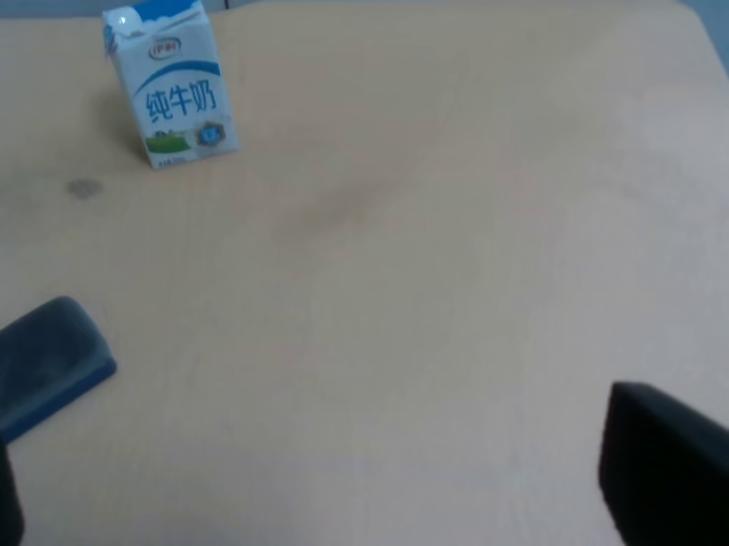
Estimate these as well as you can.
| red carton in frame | 0 |
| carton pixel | (171, 85) |
